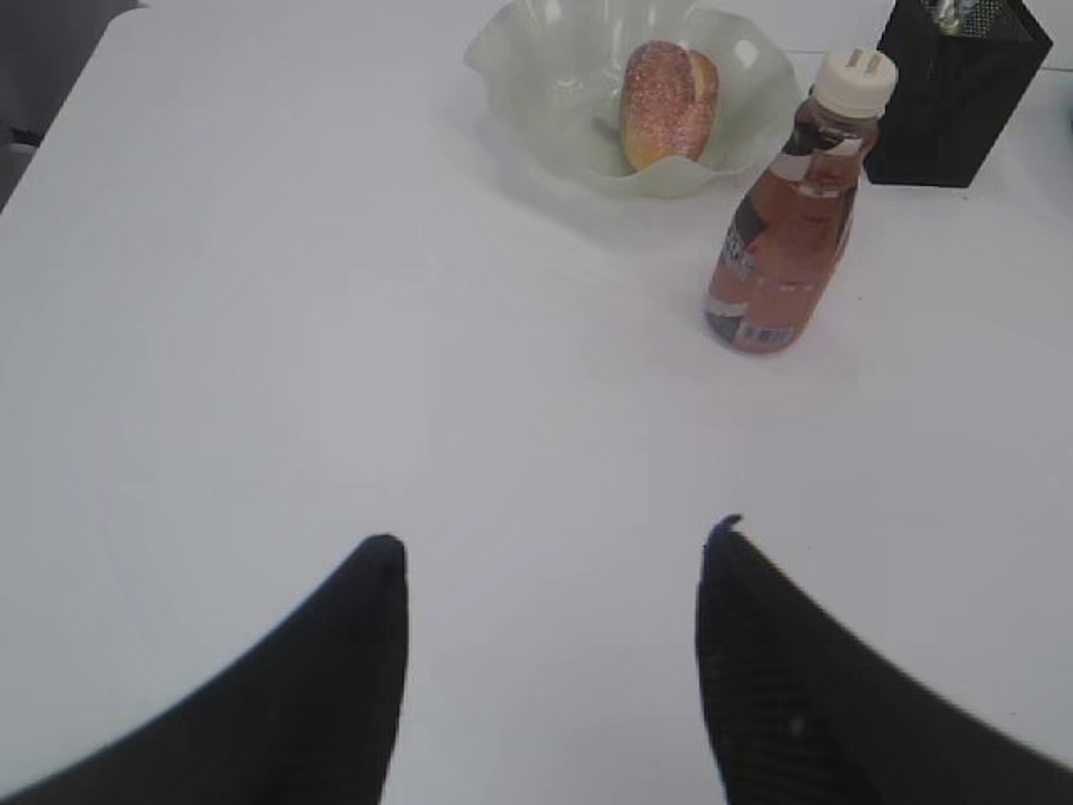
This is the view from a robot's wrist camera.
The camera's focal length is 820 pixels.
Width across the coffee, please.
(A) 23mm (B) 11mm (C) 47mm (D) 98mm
(C) 47mm

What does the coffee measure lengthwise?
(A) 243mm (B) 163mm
(B) 163mm

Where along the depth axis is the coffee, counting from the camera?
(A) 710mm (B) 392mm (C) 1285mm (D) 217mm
(B) 392mm

